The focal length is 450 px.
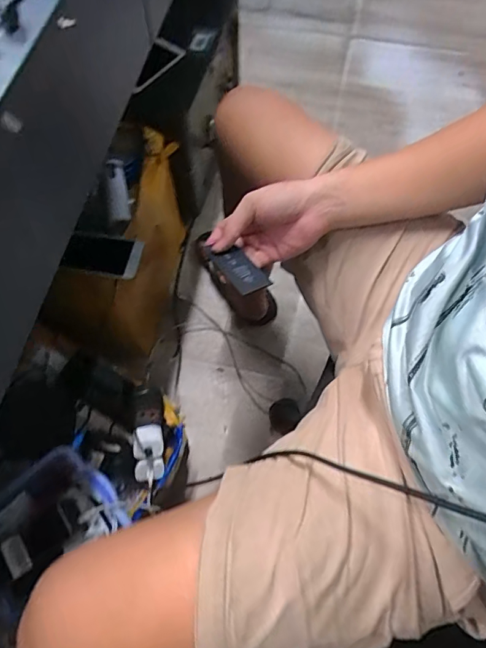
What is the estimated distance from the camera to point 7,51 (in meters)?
0.366

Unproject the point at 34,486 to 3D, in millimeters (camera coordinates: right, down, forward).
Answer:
(-311, 242, 677)

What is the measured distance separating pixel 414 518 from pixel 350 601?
0.087 metres

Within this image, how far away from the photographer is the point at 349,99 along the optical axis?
1290mm

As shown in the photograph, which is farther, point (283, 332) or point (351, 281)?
point (283, 332)

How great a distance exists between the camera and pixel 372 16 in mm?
1367

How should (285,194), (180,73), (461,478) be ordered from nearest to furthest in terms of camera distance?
(461,478) → (285,194) → (180,73)

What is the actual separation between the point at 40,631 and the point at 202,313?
2.507 feet

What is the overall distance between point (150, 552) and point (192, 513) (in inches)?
2.36

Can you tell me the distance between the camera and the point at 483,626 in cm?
40.3

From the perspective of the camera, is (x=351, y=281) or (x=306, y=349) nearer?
(x=351, y=281)

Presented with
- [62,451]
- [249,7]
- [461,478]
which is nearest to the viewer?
[461,478]

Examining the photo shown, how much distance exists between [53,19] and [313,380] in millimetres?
788

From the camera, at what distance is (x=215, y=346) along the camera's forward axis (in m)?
1.021

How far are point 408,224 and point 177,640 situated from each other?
1.522 ft

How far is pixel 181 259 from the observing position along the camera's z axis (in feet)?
3.596

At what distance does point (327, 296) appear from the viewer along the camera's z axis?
558mm

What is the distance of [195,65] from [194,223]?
34.8 centimetres

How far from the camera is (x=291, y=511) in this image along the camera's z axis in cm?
40.3

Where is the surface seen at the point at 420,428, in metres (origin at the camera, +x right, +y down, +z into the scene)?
(0.145, 0.085, 0.371)

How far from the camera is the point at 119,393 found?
817 mm

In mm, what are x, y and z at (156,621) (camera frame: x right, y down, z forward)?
(-68, 235, 359)
